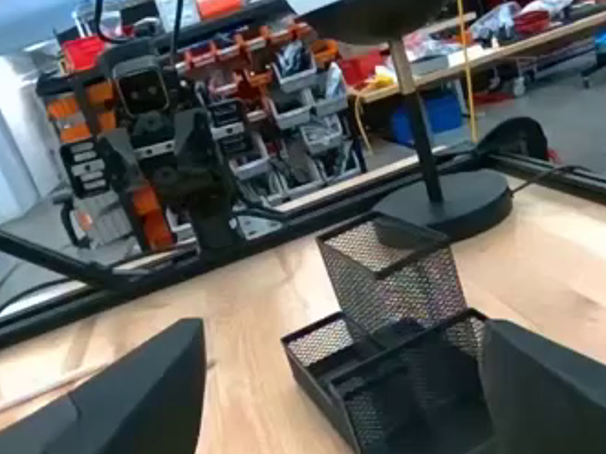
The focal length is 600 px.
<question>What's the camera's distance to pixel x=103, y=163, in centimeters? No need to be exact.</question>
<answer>Around 59 cm.</answer>
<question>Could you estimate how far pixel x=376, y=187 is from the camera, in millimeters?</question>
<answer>817 mm, roughly.</answer>
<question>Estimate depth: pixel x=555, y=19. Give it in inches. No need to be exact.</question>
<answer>Roughly 99 in from the viewpoint.</answer>
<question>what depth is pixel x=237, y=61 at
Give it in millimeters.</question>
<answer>Roughly 2246 mm.</answer>
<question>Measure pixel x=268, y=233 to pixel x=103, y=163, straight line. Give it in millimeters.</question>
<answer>I'd say 238 mm.</answer>
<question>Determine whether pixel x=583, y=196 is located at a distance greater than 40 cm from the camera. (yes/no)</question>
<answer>yes</answer>
